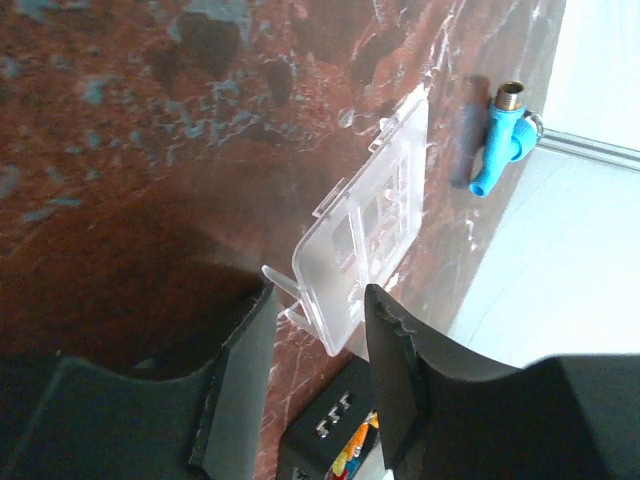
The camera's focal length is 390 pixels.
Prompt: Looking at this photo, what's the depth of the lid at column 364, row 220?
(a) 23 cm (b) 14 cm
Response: (b) 14 cm

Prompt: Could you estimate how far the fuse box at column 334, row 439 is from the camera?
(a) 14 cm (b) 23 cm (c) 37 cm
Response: (b) 23 cm

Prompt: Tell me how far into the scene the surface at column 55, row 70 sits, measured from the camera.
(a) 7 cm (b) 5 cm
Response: (a) 7 cm

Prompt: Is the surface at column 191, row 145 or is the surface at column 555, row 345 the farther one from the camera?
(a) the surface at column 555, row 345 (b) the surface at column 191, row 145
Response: (a) the surface at column 555, row 345

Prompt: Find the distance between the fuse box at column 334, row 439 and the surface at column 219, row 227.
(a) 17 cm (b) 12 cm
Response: (a) 17 cm

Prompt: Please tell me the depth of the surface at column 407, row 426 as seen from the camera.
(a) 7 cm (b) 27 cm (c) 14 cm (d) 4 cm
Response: (a) 7 cm

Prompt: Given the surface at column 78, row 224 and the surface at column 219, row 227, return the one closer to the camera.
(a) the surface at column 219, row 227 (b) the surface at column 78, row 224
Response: (b) the surface at column 78, row 224

